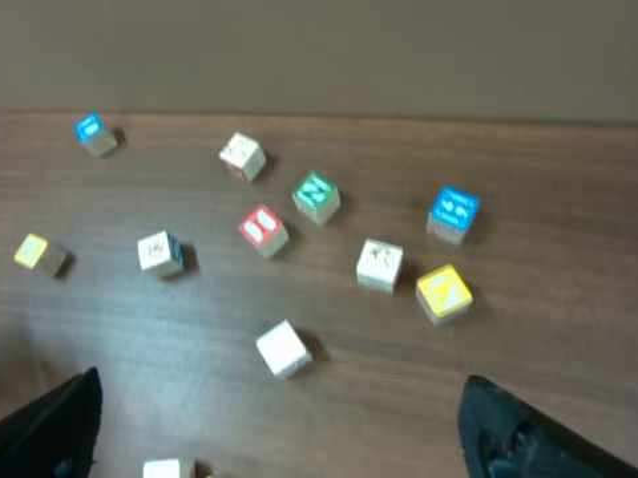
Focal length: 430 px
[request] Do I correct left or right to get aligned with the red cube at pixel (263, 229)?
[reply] left
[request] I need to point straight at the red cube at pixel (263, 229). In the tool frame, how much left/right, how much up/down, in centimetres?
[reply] 1.6 cm to the left, then 7.9 cm down
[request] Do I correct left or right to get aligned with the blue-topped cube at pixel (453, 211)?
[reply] right
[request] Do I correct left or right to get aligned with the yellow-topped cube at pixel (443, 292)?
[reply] right
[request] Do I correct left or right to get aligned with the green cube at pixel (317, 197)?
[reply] right
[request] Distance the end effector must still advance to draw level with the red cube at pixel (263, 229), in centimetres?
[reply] about 27.7 cm
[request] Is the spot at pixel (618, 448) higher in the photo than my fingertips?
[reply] no
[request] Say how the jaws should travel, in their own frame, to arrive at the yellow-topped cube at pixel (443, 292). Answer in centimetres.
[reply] 12.1 cm to the right, then 10.0 cm down, then 20.6 cm forward
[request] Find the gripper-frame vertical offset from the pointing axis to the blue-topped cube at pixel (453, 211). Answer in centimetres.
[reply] 5.2 cm down
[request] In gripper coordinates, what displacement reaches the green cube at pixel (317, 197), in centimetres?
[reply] 3.0 cm to the right, then 5.4 cm down, then 28.8 cm forward
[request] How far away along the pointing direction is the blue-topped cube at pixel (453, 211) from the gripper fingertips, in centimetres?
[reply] about 24.9 cm
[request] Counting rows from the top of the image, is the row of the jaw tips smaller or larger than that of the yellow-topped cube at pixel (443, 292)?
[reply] larger
